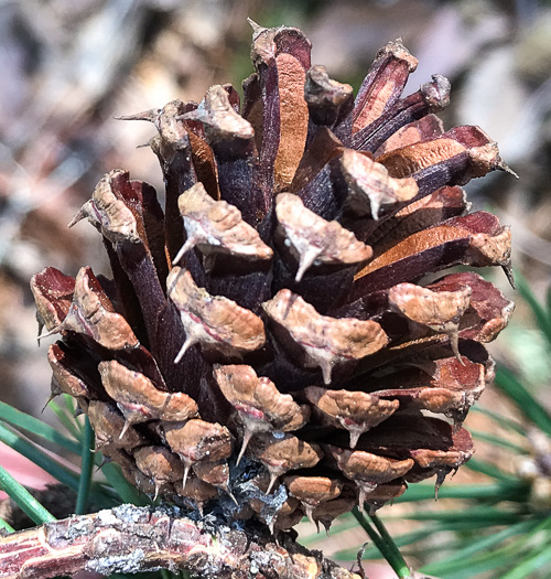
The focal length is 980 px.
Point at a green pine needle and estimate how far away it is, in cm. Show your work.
Location: (85, 469)
Endpoints: (80, 514), (87, 417)
Apparent size = √((87 - 80)² + (514 - 417)²) = 97 px
Physical size ≈ 1.2 cm
Depth = focal length × physical size / apparent size = 980 × 1.2 / 97 = 12.1 cm
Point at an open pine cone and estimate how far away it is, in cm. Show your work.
Location: (288, 293)
Endpoints: (164, 496), (416, 64)
Apparent size = √((416 - 164)² + (496 - 64)²) = 500 px
Physical size ≈ 5.5 cm
Depth = focal length × physical size / apparent size = 980 × 5.5 / 500 = 10.8 cm
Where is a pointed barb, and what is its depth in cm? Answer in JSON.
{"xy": [245, 443], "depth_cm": 10.3}
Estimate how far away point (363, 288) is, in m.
0.11
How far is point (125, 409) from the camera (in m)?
0.10
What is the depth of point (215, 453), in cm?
10.6
